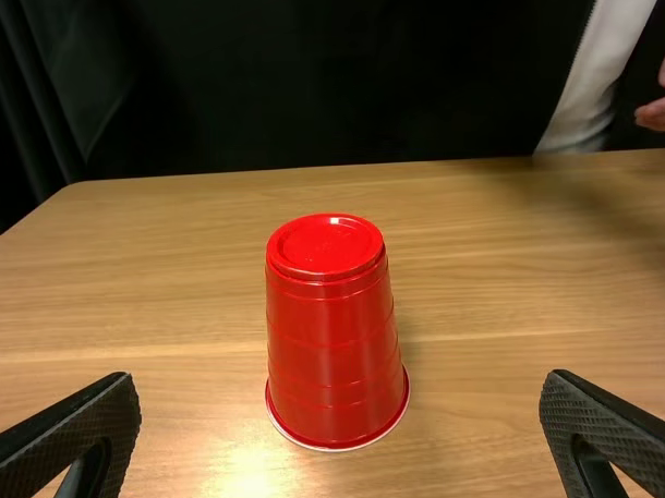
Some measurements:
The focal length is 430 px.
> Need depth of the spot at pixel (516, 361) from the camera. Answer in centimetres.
29.1 centimetres
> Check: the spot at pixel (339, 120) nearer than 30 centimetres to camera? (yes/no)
no
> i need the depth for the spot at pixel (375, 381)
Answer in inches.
9.5 inches
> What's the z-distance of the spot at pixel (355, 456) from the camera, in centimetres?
24.1 centimetres
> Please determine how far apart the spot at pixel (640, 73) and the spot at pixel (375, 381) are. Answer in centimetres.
62.3 centimetres
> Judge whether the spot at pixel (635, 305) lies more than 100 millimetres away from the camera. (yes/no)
yes
